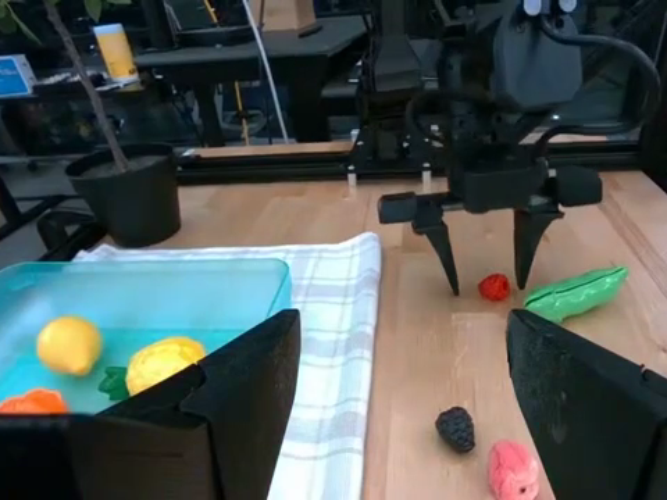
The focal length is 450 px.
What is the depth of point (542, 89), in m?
0.286
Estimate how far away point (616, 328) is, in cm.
36.3
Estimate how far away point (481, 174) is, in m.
0.318
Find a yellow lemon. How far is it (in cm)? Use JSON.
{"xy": [70, 339], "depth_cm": 33.8}
